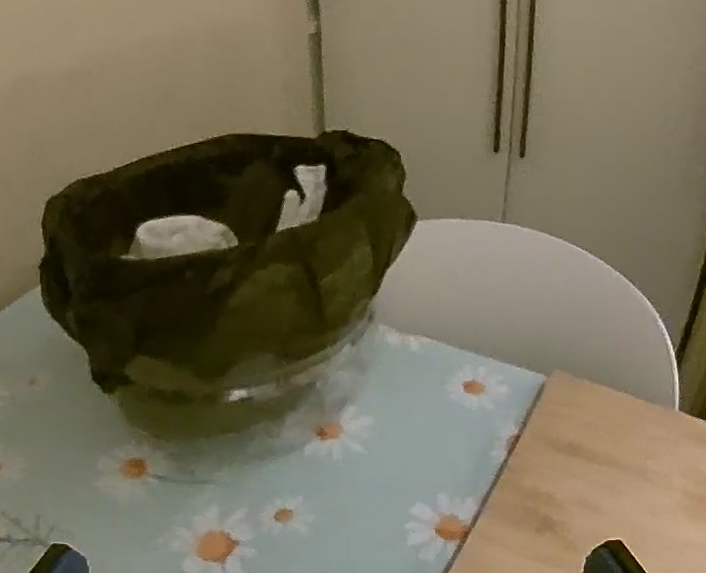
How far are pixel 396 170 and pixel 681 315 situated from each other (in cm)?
118.5

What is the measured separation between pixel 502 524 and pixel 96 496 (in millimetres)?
296

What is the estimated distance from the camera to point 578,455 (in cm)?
41.7

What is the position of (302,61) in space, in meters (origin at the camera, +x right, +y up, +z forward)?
(-0.116, 0.547, 1.406)

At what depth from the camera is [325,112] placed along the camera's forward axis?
1.562 metres

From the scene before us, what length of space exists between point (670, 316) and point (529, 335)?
3.215 feet

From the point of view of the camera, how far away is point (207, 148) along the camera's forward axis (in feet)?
1.744

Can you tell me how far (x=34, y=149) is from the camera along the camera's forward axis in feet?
2.263

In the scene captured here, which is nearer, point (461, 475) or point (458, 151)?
point (461, 475)

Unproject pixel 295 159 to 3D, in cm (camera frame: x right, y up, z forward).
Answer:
(-4.9, 11.1, 52.2)

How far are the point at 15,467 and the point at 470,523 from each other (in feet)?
1.195

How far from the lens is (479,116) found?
4.491 ft

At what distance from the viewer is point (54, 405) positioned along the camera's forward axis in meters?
0.502

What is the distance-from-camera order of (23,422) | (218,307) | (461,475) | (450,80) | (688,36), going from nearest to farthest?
1. (218,307)
2. (461,475)
3. (23,422)
4. (688,36)
5. (450,80)

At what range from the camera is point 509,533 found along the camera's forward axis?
0.361 metres

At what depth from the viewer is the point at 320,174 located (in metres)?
0.474

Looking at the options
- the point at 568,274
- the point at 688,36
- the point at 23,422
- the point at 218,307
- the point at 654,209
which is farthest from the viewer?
the point at 654,209

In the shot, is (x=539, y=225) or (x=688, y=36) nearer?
(x=688, y=36)

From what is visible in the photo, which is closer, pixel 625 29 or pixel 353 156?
pixel 353 156

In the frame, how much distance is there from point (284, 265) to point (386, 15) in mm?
1194

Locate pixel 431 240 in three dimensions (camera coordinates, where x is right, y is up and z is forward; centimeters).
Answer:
(8.2, 4.9, 64.2)

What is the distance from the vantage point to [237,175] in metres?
0.549

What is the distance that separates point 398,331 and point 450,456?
169 millimetres
